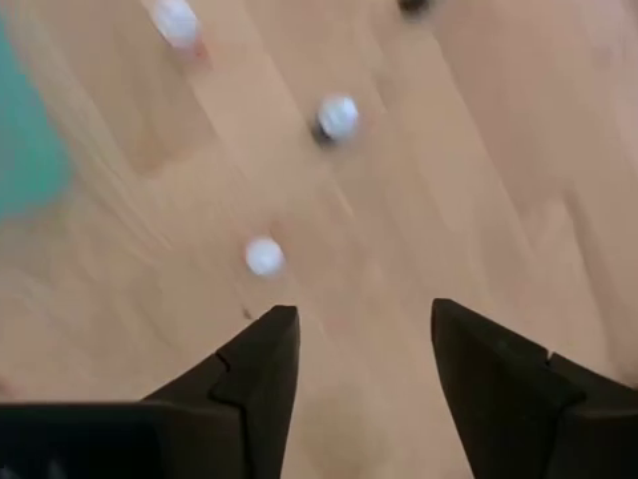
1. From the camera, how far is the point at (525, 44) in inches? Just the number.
10.4
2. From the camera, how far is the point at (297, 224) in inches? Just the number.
9.6
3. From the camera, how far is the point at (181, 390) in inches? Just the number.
2.4
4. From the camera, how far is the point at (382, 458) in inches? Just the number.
10.3
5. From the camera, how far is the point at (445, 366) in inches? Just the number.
3.7
